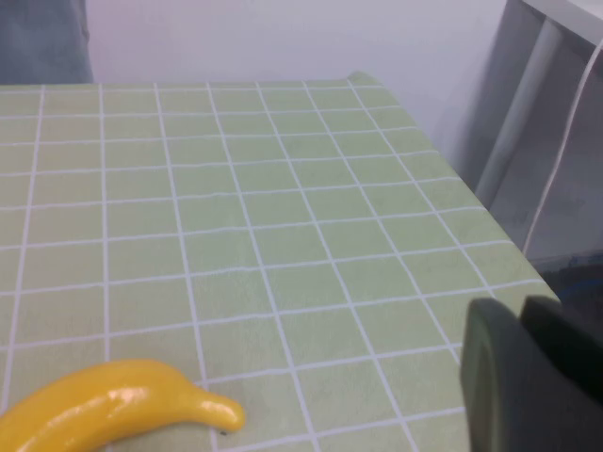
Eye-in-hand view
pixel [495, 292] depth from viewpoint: 45.5 cm
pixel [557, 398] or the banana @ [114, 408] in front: Pixel [557, 398]
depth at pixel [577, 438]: 6.6 cm
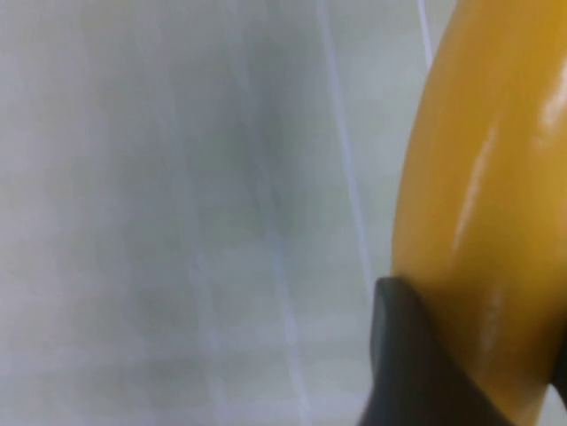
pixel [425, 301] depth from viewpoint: 10.3 cm
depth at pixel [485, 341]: 10.0 cm
